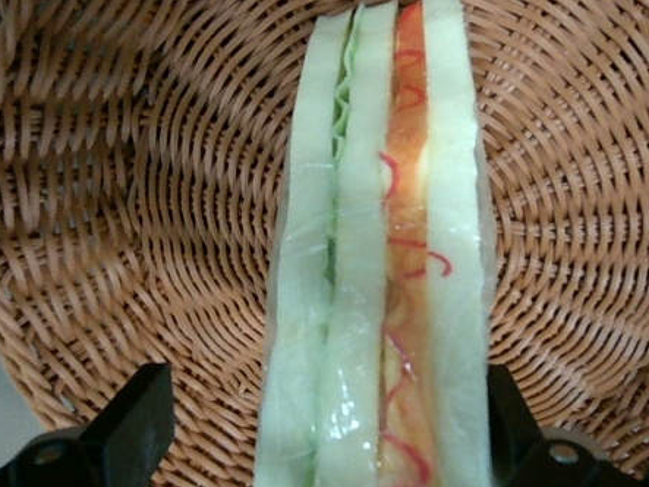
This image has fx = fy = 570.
- How big a vertical shift, in the gripper's frame, aims the gripper at the wrapped sandwich @ [383, 275]? (in cm) A rough figure will do.
- Moving 4 centimeters up aligns it.
- What's the camera depth reading for the wrapped sandwich @ [383, 275]? (in cm) A rough figure will do.
- Around 13 centimeters.
- If the hand keeps moving straight where it points, how far until the fingertips are level with the basket weave @ [75, 201]? (in cm) A rough figure will do.
- Around 5 centimeters forward.
- For the next grasp on the basket weave @ [75, 201], shift left or shift right?
- I'd say left.
